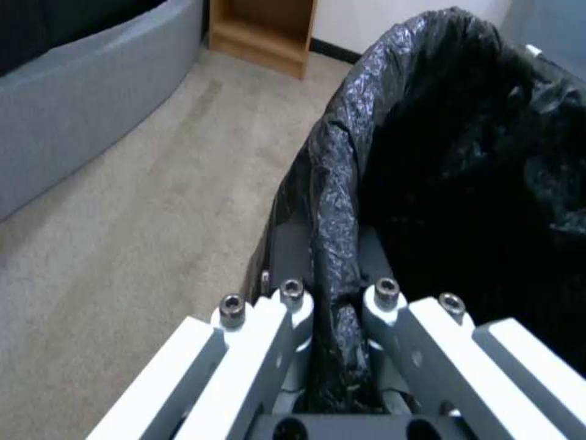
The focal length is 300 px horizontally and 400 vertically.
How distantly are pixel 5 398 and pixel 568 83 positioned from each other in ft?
2.054

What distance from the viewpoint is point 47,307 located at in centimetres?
47.1

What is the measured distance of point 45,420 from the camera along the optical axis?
0.387 m

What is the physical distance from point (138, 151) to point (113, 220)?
196 millimetres

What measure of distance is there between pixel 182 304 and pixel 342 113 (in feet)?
1.593

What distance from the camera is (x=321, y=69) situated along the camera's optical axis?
136.6 centimetres

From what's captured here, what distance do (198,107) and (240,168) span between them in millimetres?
264

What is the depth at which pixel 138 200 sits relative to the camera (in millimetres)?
649

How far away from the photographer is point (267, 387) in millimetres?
72

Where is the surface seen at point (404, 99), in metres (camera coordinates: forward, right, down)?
(0.148, 0.055, -0.045)

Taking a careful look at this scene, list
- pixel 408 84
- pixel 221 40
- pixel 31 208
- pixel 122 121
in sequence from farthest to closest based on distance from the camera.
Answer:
pixel 221 40 → pixel 122 121 → pixel 31 208 → pixel 408 84

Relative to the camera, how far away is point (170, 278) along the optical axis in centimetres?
55.2

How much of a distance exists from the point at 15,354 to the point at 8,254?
16.0 centimetres

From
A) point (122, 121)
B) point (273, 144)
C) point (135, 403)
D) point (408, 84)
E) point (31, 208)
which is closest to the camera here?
point (135, 403)

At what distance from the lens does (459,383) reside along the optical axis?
0.061m

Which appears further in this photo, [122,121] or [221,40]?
[221,40]

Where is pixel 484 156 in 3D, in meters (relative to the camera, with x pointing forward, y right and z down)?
(0.193, 0.124, -0.030)

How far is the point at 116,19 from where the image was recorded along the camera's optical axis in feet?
2.301

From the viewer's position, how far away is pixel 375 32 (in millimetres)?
1410

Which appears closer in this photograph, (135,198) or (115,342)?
(115,342)

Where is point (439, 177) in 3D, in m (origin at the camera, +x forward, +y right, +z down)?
(0.205, 0.100, -0.021)

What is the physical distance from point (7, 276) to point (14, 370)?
140 millimetres

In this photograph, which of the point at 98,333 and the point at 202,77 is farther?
the point at 202,77
